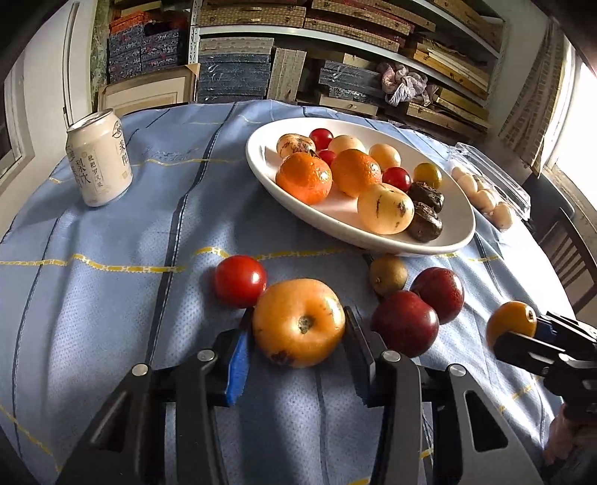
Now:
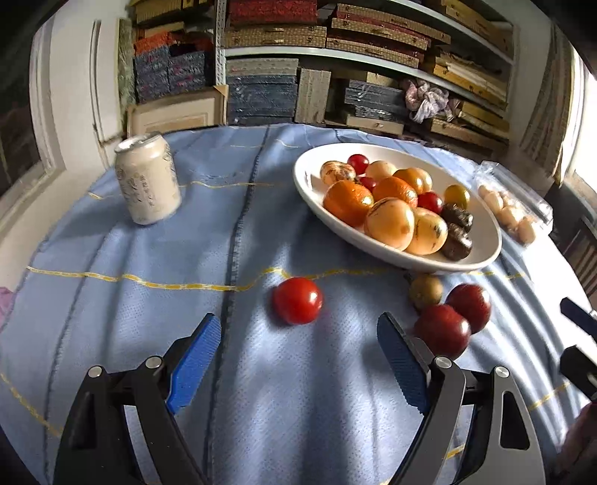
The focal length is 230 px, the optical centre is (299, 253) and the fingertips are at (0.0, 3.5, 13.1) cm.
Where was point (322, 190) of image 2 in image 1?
[277, 164]
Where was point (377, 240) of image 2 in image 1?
[333, 216]
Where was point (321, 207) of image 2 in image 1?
[272, 181]
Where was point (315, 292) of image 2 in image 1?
[258, 272]
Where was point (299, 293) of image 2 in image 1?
[240, 273]
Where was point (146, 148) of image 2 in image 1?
[95, 126]
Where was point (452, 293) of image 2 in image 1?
[418, 278]
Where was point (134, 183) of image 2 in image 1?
[82, 164]
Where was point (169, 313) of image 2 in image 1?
[109, 297]
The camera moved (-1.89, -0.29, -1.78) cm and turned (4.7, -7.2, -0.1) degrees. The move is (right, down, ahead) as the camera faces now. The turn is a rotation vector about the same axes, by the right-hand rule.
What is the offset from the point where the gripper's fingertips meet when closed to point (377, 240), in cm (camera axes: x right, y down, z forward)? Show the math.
Same point in image 1: (333, 216)
Lens distortion: too large to triangulate
Estimated depth ≈ 16.6 cm
Right of the camera ≈ 5.9 cm
Down from the camera ≈ -1.0 cm
Offset = (right, down, depth) - fingertips = (5.9, -1.0, 16.6) - (0.0, 3.5, 13.1) = (5.9, -4.5, 3.5) cm
Is that point where the fingertips would close? no
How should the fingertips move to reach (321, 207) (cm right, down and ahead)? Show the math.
Same point in image 1: (272, 181)
Lens distortion: too large to triangulate
Estimated depth ≈ 18.3 cm
Right of the camera = (x - centre x) × depth / focal length = (321 - 299) × 18.3 / 230 = 1.8 cm
Down from the camera = (y - centre y) × depth / focal length = (207 - 253) × 18.3 / 230 = -3.7 cm
Offset = (right, down, depth) - fingertips = (1.8, -3.7, 18.3) - (0.0, 3.5, 13.1) = (1.8, -7.2, 5.2) cm
Is that point where the fingertips would close? no
